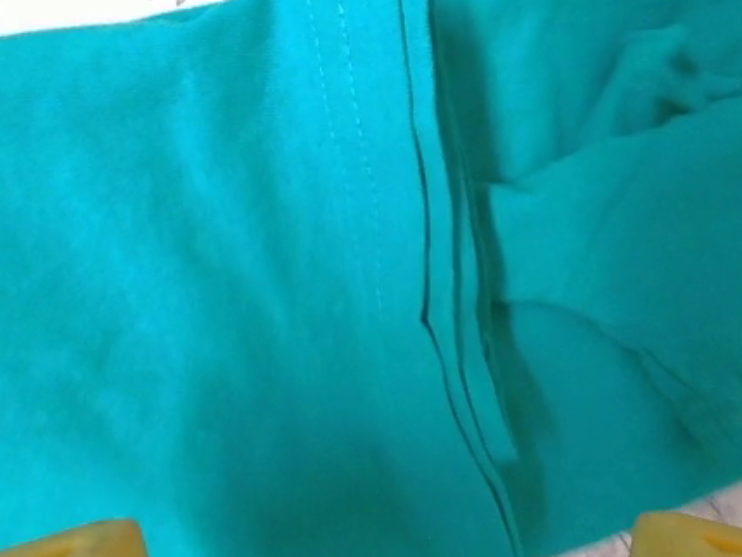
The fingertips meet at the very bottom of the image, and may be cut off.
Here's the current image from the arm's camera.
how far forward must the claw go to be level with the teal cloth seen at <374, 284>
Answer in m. 0.065 m.
